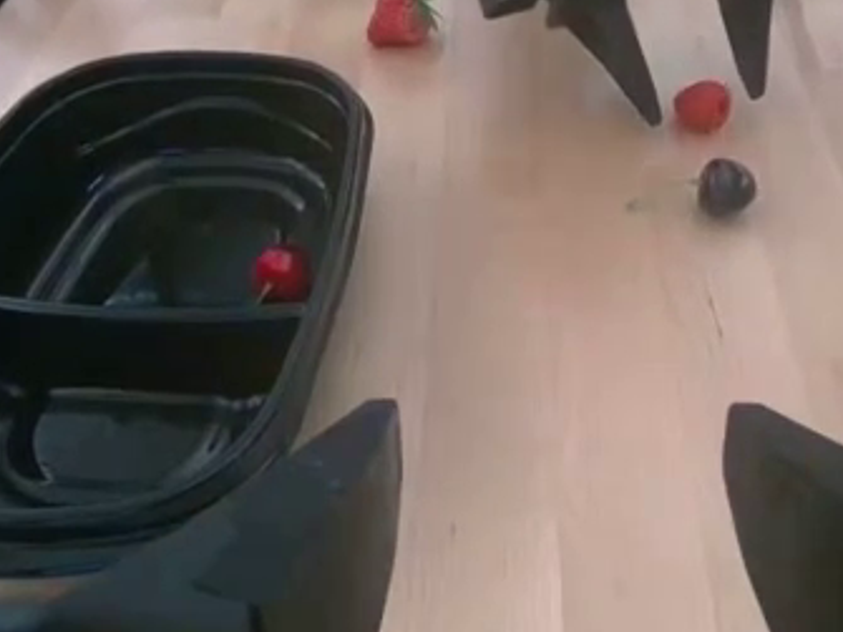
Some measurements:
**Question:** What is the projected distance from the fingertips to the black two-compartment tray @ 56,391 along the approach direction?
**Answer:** 17.4 centimetres

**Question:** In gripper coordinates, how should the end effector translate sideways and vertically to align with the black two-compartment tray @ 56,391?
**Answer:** left 16.7 centimetres, down 7.0 centimetres

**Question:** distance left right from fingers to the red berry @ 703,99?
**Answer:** right 9.7 centimetres

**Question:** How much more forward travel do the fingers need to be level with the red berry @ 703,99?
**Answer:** 32.2 centimetres

